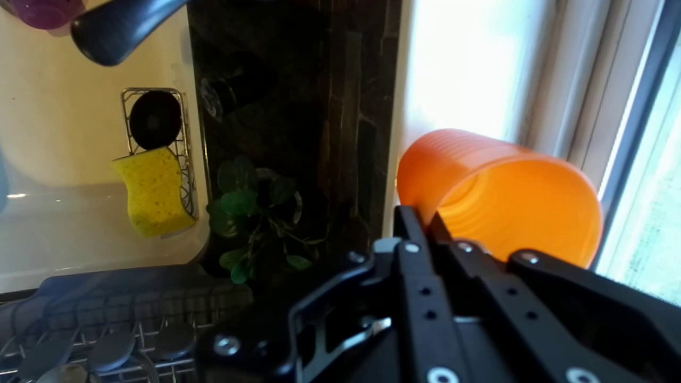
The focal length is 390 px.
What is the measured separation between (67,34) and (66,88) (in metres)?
0.076

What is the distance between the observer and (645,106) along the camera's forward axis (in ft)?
0.727

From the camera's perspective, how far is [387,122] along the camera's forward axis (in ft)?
0.967

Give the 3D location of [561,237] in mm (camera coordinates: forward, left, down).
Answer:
(184, -103, 21)

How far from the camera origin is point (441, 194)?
152 millimetres

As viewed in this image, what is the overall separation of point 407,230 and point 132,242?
529mm

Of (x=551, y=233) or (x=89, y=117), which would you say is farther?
(x=89, y=117)

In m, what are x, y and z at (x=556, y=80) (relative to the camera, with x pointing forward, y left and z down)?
(0.231, -0.126, -0.067)

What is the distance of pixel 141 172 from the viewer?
50.7 centimetres

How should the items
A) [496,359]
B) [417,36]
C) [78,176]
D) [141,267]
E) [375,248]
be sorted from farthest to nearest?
[78,176] → [141,267] → [417,36] → [375,248] → [496,359]

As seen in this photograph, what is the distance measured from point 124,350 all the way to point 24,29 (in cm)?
47.1

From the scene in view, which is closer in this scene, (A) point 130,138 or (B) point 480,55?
(B) point 480,55

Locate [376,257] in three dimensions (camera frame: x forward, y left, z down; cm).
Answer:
(12.9, -1.1, 2.1)

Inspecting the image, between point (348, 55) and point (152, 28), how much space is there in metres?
0.234

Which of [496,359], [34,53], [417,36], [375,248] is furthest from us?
[34,53]

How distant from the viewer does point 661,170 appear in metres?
0.251

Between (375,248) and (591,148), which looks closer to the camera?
(375,248)

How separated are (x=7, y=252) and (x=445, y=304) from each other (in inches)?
25.42

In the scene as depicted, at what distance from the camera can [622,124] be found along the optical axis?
218mm

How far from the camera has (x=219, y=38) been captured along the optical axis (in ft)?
1.405

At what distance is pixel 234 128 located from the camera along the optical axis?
0.470m

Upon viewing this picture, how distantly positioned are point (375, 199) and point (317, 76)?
21.2 cm

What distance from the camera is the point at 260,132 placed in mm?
479
